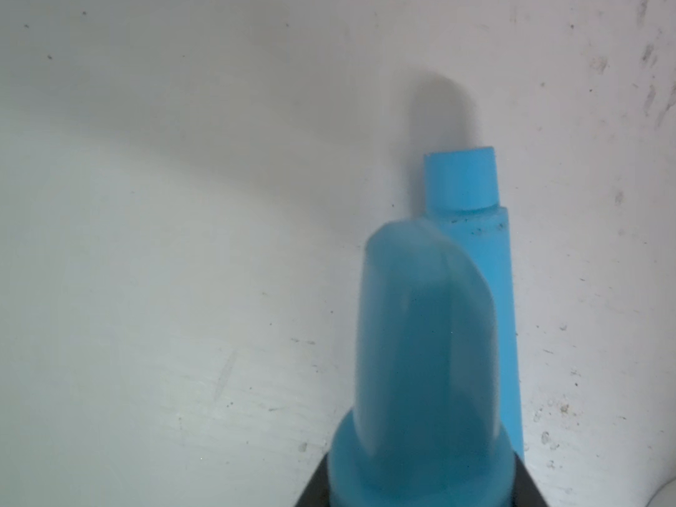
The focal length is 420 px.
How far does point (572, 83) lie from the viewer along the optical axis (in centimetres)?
14.8

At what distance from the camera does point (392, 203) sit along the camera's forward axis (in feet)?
0.51

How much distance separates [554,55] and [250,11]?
0.11 metres

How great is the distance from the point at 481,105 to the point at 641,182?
0.261ft

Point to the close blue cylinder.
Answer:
(421,384)

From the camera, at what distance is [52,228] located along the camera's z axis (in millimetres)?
156

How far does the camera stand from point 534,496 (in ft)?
0.24

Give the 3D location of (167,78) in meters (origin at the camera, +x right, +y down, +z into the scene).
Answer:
(-0.052, -0.053, 0.146)

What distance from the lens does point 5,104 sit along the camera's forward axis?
0.15 m

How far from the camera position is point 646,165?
156 mm

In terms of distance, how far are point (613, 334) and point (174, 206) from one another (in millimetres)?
185

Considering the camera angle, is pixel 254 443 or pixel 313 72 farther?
pixel 254 443

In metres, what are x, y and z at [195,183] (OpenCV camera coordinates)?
(-0.046, -0.022, 0.153)

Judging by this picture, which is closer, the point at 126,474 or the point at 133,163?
the point at 133,163

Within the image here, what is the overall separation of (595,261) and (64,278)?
0.648ft

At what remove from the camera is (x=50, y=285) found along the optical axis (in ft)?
0.52

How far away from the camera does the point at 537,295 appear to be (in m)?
0.17
